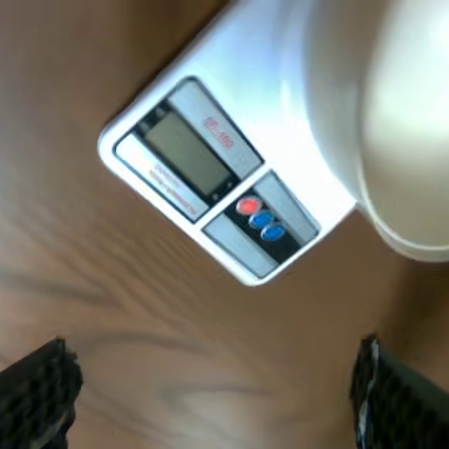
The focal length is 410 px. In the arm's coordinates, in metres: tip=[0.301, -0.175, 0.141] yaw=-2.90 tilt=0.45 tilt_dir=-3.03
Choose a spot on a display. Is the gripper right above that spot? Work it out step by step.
Display: pixel (178, 144)
Going straight down, the gripper lands at: (95, 161)
Offset right in the image ~ 0.040 m
Offset up in the image ~ 0.010 m
Image right, in the arm's axes = (cos(yaw), sin(yaw)) = (cos(-2.90), sin(-2.90)) = (-0.971, -0.239)
Image up, in the arm's axes = (-sin(yaw), cos(yaw)) = (0.239, -0.971)
Move = offset right * image right + offset up * image up = 0.040 * (-0.971, -0.239) + 0.010 * (0.239, -0.971) = (-0.036, -0.019) m
New position = tip + move = (0.301, -0.175) + (-0.036, -0.019) = (0.265, -0.194) m
Length of the move = sqrt((-0.036)**2 + (-0.019)**2) = 0.041 m
Lined up (within 0.02 m)? 0.041 >= 0.02, so no
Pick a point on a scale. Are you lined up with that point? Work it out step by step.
Scale: pixel (208, 145)
Going straight down, the gripper lands at: (95, 161)
Offset right in the image ~ 0.056 m
Offset up in the image ~ 0.008 m
Image right, in the arm's axes = (cos(yaw), sin(yaw)) = (cos(-2.90), sin(-2.90)) = (-0.971, -0.239)
Image up, in the arm's axes = (-sin(yaw), cos(yaw)) = (0.239, -0.971)
Move = offset right * image right + offset up * image up = 0.056 * (-0.971, -0.239) + 0.008 * (0.239, -0.971) = (-0.052, -0.021) m
New position = tip + move = (0.301, -0.175) + (-0.052, -0.021) = (0.249, -0.196) m
Length of the move = sqrt((-0.052)**2 + (-0.021)**2) = 0.056 m
Lined up (within 0.02 m)? 0.056 >= 0.02, so no
